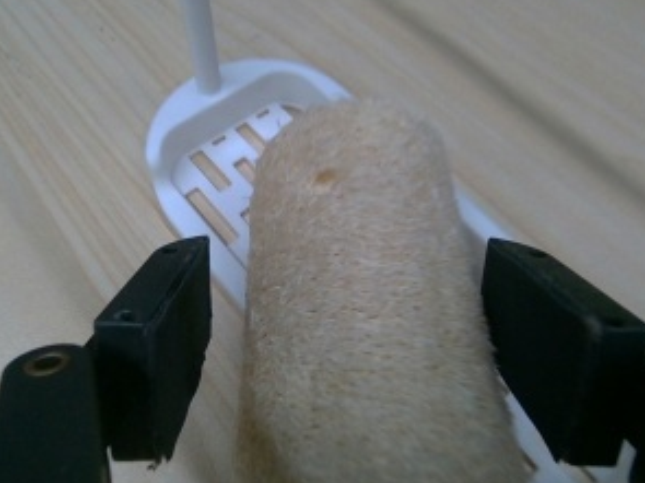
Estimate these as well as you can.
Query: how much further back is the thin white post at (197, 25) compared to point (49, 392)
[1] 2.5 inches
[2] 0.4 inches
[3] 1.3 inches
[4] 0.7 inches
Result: 1
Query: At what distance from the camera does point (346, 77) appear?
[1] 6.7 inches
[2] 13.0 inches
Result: 1
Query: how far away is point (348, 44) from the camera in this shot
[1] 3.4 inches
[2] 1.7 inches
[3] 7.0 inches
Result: 3
